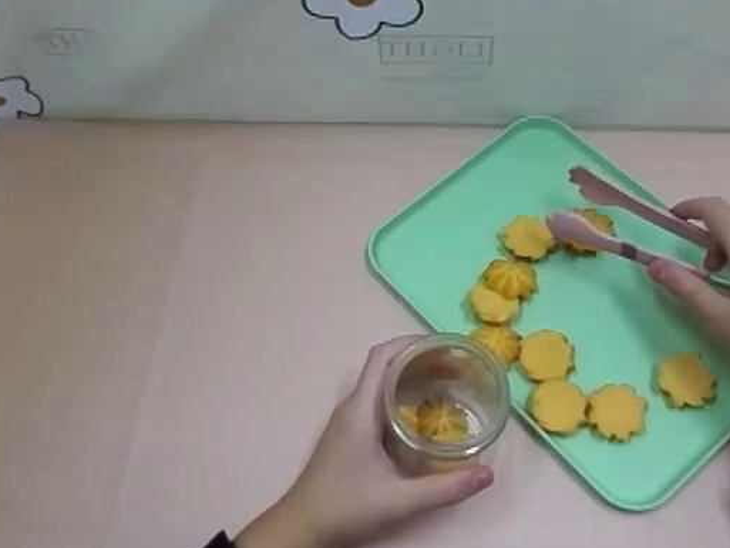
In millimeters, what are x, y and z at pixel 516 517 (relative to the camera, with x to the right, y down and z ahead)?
(108, 173, 523)

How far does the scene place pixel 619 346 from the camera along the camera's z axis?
573mm

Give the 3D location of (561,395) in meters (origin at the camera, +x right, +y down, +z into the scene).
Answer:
(0.146, 0.090, 0.547)

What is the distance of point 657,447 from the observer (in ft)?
1.749

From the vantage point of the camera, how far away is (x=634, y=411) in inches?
21.38

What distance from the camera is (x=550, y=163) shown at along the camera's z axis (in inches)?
26.04

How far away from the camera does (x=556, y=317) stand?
590 millimetres

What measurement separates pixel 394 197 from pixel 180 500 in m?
0.308

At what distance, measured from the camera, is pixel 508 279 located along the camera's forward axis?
0.590m

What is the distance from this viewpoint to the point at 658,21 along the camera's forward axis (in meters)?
0.564

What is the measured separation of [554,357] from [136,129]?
45.0cm

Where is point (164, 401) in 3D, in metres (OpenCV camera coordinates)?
(-0.160, 0.101, 0.584)

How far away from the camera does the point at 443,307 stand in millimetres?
605

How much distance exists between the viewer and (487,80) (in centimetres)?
63.6

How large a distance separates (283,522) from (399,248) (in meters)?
0.252
